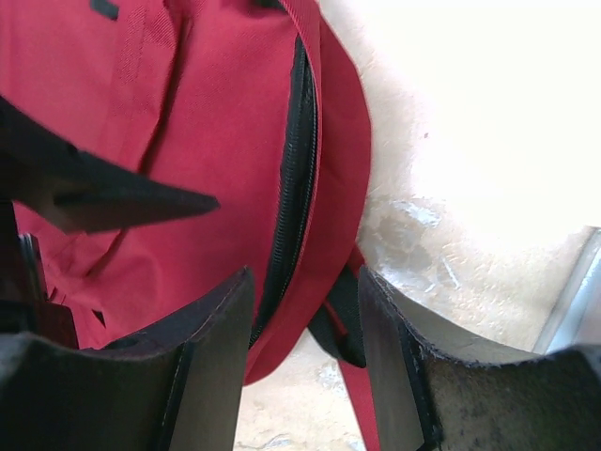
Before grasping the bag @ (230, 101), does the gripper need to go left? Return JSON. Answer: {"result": true}
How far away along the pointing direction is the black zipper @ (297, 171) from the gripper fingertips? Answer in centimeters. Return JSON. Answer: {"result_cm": 4.6}
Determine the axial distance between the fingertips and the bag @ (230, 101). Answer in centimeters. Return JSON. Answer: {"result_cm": 13.1}
